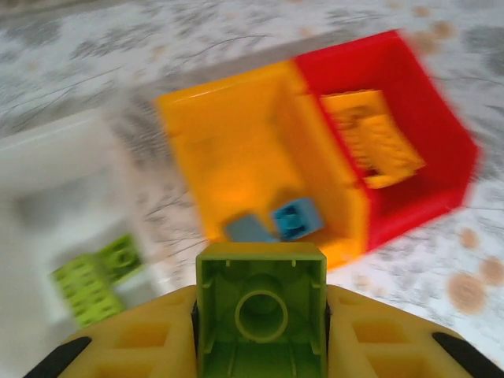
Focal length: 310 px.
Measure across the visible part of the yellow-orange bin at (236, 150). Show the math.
Real size ≈ 11.6 cm
Edge pixels: (196, 201), (334, 147)
Size in pixels = sqrt((334 - 196)^2 + (201 - 147)^2) = 148 px
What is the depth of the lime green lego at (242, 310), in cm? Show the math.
Real size ≈ 3.2 cm
Edge pixels: (195, 310), (327, 310)
Size in pixels = 327 - 195 = 132 px
Depth = focal length * real size / size in pixels = 310 * 3.2 / 132 = 7.5 cm
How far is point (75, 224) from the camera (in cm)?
27.6
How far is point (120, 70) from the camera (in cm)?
33.1
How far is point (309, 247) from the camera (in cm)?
8.2
